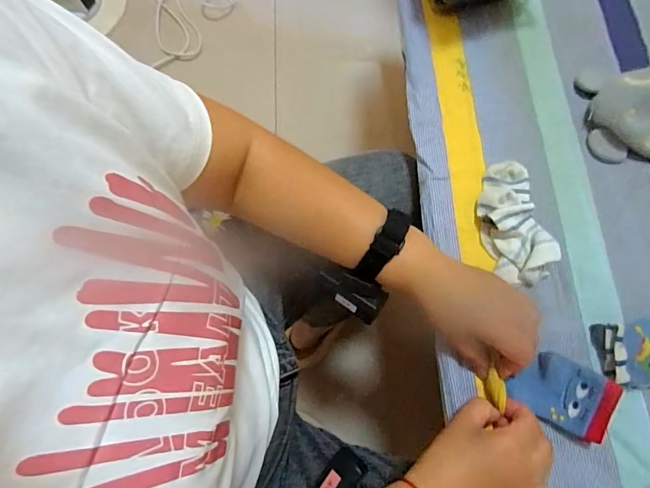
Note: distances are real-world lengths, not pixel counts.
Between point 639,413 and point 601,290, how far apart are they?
11.7 cm

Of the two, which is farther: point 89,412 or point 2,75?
point 89,412

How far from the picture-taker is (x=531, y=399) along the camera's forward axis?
0.376 meters

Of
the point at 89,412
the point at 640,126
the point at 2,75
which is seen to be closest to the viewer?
the point at 2,75

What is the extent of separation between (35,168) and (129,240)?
5.1 cm

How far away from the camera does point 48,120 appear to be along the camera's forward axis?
0.600ft

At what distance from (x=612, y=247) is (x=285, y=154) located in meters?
0.367

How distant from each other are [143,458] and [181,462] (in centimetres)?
2.0

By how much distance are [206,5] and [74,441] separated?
4.042 ft

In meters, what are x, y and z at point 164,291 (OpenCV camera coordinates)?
(-0.086, 0.026, 0.225)

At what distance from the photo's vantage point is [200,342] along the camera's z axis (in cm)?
24.1

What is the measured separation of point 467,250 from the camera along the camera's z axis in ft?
1.421

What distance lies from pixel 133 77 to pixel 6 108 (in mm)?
99

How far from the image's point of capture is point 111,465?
7.48 inches

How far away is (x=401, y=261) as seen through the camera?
1.164ft

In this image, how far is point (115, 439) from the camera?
0.195m

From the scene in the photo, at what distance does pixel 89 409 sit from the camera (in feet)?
0.628

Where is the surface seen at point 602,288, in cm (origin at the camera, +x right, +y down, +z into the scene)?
(28.3, 4.5, 39.7)

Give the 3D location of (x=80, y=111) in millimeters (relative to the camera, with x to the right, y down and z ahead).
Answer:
(-116, -63, 201)

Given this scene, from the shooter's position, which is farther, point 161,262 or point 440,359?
point 440,359

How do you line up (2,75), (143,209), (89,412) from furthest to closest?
1. (143,209)
2. (89,412)
3. (2,75)

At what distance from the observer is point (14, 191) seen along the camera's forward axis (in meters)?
0.173

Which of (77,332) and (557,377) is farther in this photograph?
(557,377)
